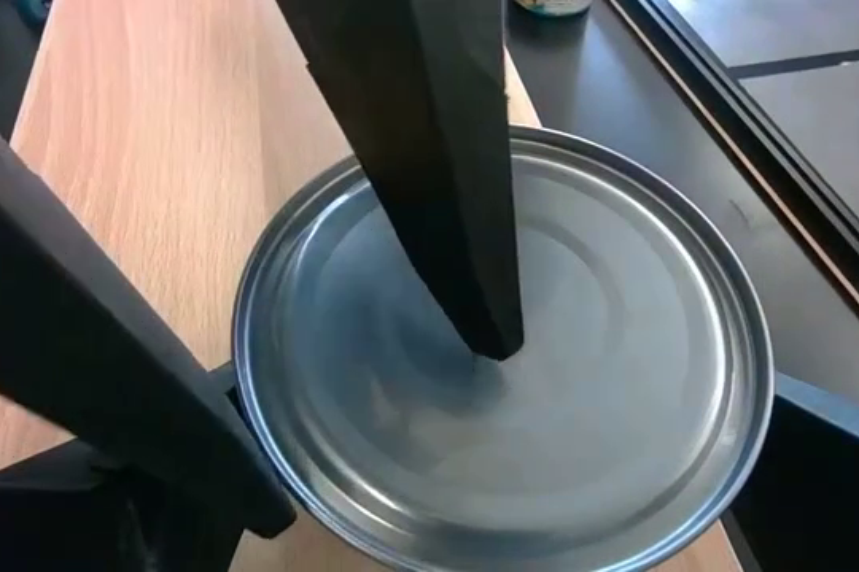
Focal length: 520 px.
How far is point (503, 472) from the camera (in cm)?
7.5
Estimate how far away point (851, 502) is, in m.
0.066
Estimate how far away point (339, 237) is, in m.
0.094
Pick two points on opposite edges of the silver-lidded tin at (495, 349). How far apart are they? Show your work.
Actual span ≈ 8.7 cm
Endpoints: (234, 349), (770, 349)
Span in the image = 770 - 234 = 536 px
